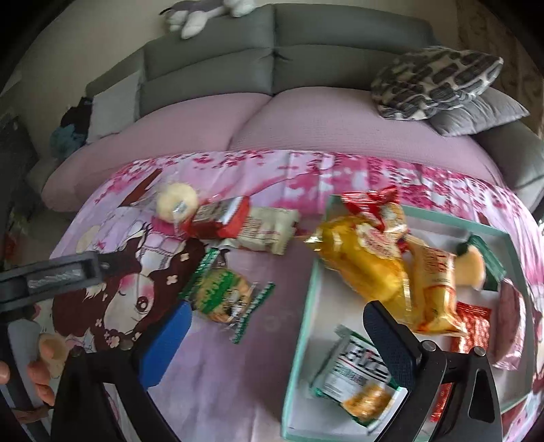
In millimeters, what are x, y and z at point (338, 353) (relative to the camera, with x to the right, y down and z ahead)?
(44, 80, 127)

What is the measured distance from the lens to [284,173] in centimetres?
29.8

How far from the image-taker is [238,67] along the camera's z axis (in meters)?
0.674

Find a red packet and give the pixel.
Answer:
[473,323]

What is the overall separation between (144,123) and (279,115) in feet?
2.115

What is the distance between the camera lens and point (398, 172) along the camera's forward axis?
28.3cm

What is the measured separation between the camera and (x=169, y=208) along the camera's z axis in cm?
23.2

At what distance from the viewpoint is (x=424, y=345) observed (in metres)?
0.061

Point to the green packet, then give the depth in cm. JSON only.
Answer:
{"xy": [224, 292], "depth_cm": 17.5}

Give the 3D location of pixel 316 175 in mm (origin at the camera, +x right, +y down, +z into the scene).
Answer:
(58, -93, 289)

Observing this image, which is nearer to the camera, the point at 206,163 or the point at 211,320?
the point at 211,320

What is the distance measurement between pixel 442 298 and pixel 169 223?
316 mm

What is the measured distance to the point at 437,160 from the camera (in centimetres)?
30.1

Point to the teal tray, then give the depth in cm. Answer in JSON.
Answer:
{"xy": [335, 306], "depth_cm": 17.3}

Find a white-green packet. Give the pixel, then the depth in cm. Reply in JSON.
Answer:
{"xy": [357, 377], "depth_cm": 11.2}

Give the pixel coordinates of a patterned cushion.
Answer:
(432,82)

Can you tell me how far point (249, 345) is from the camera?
0.532ft

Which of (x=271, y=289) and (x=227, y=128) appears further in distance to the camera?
(x=227, y=128)

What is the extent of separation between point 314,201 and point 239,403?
0.234 metres

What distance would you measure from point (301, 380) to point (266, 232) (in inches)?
5.68

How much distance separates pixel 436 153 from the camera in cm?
31.2

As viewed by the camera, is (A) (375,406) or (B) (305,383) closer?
(A) (375,406)
